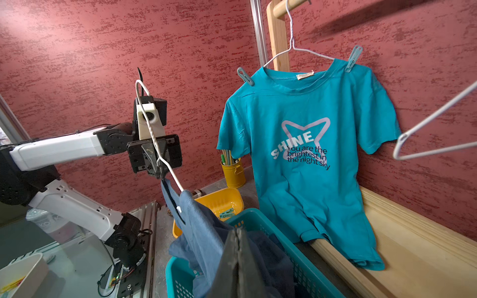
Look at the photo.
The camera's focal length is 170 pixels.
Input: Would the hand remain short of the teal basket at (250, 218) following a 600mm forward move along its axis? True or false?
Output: False
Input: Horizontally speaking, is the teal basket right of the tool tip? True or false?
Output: True
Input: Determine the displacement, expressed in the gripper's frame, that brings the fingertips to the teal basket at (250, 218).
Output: Right by 41mm; down by 298mm; forward by 278mm
